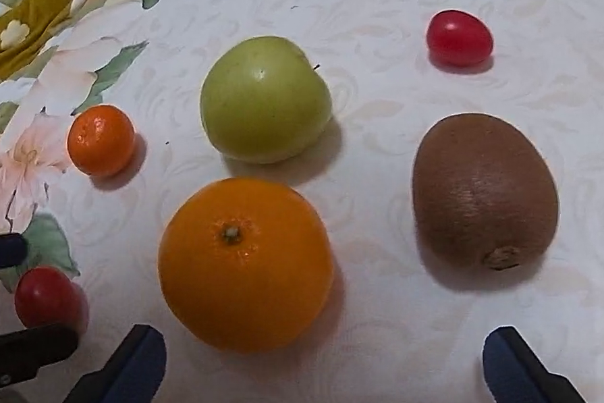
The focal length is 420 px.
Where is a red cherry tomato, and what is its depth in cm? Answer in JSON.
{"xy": [457, 39], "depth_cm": 18.2}
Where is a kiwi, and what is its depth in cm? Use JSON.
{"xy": [483, 192], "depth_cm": 12.1}
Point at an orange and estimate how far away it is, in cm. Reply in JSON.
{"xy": [247, 268], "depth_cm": 11.3}
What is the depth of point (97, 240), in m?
0.182
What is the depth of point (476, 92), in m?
0.188
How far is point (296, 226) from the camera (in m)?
0.124
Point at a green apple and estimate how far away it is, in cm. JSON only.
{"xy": [266, 106], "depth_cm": 14.9}
